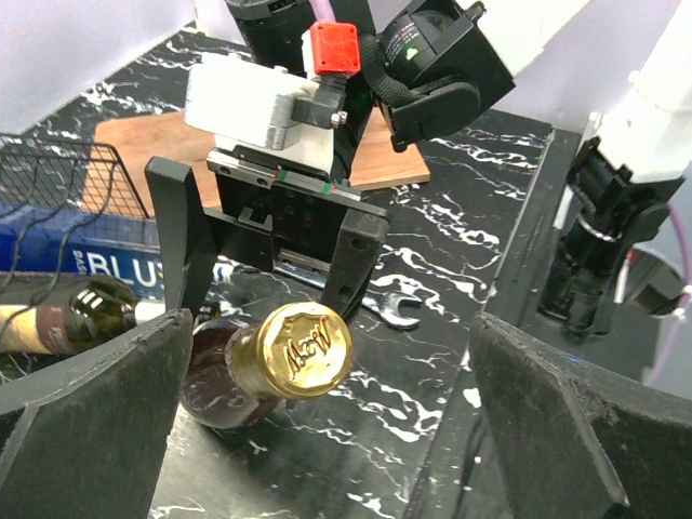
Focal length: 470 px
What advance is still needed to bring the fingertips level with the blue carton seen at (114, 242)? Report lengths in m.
0.218 metres more.

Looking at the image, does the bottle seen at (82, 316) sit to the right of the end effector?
no

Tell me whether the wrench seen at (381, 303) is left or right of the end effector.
Right.

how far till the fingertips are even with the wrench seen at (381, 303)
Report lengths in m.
I'd say 0.200 metres.

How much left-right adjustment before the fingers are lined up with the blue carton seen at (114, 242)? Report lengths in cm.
21.0 centimetres to the left or so.

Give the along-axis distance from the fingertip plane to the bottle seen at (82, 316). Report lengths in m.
Around 0.138 metres forward.

